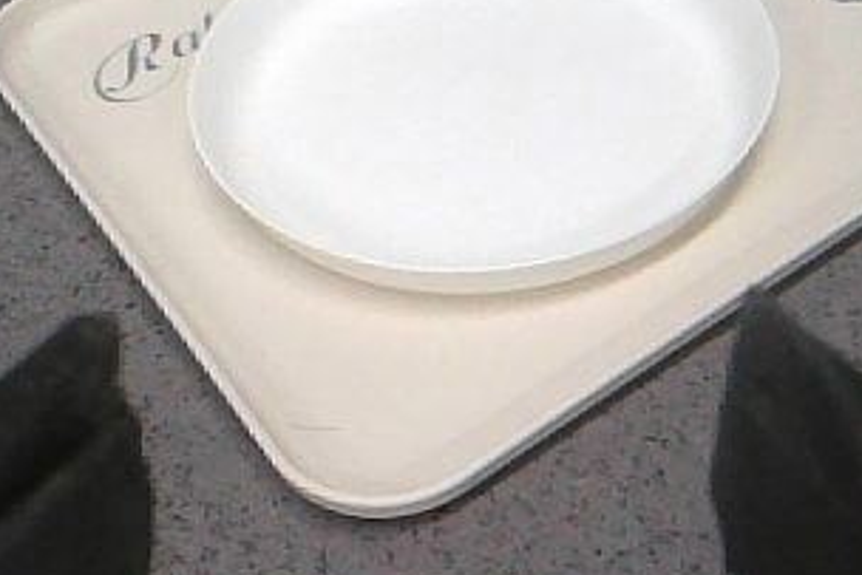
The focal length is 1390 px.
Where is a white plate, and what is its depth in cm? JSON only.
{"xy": [472, 92], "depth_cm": 44.9}
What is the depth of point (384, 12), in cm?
48.5
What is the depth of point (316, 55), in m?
0.47
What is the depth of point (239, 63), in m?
0.46
